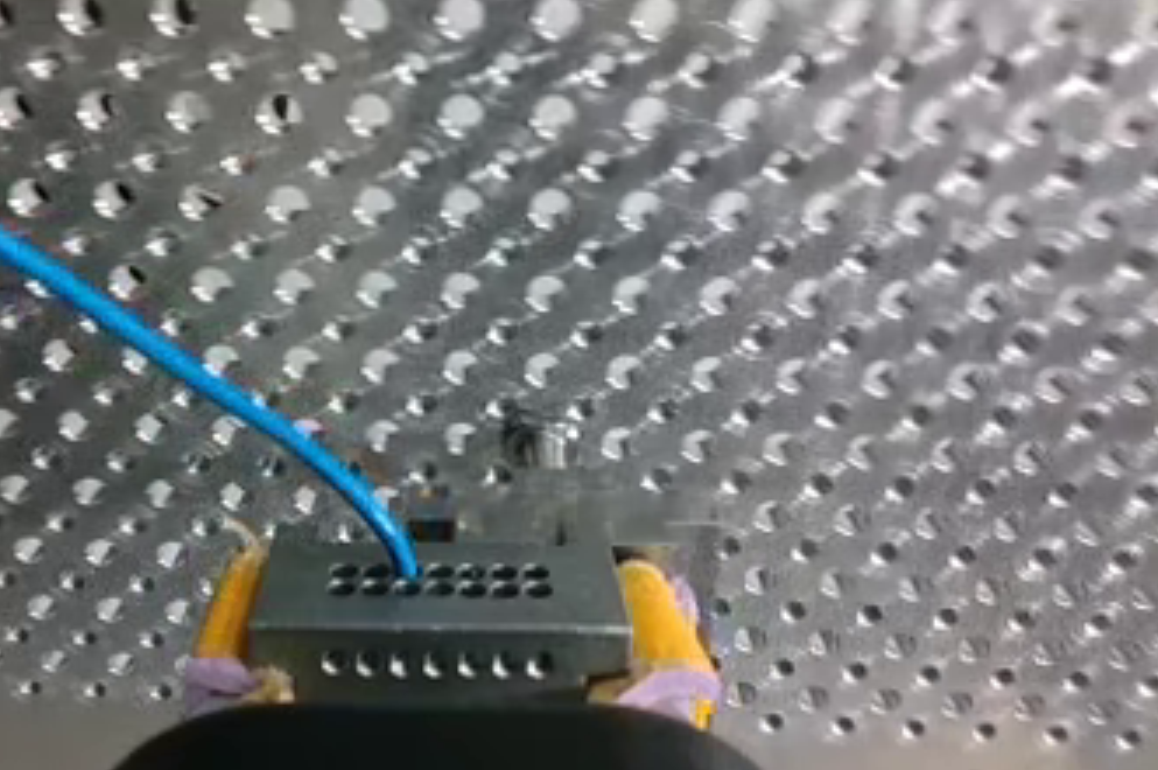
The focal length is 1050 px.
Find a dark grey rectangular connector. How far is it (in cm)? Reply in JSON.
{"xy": [502, 628], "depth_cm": 11.7}
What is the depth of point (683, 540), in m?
0.273
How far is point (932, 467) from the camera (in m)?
0.258
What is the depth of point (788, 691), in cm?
29.3
